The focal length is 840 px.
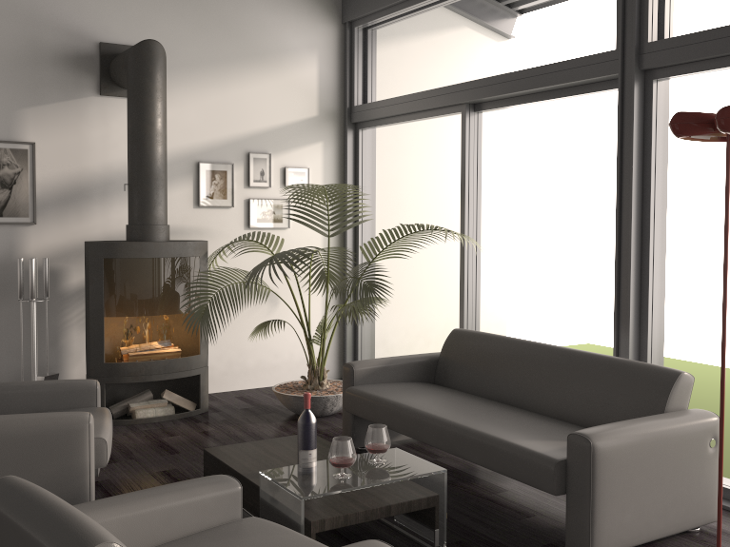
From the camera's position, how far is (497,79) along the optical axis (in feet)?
18.0

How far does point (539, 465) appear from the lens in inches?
139

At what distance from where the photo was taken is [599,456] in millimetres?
3369

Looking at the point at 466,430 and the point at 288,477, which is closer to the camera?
the point at 288,477

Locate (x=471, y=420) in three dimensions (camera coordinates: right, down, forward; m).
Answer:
(0.52, 0.72, 4.13)

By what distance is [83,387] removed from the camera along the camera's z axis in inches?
178

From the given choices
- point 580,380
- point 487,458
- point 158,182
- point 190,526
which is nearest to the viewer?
point 190,526

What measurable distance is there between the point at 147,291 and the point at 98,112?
1.46 m

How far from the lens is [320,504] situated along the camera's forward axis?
3.45 m

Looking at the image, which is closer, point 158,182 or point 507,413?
point 507,413

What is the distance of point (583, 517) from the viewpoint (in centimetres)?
340

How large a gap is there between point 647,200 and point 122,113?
3.89 m

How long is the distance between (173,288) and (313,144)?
1.95m

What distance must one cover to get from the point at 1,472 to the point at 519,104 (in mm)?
3704

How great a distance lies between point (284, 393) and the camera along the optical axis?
5.95m

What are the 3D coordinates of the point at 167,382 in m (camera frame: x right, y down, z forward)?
(-1.45, 0.80, 6.29)

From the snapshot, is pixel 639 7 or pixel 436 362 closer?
pixel 639 7

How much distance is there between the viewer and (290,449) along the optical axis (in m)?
4.26

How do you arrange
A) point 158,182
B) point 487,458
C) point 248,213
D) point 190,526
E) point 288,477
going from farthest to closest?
1. point 248,213
2. point 158,182
3. point 487,458
4. point 288,477
5. point 190,526

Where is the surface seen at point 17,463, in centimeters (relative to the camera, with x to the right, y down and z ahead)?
(-147, 81, 369)

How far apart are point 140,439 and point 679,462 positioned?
334cm

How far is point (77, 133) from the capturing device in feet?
20.3

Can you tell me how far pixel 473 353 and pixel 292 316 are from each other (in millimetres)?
2455
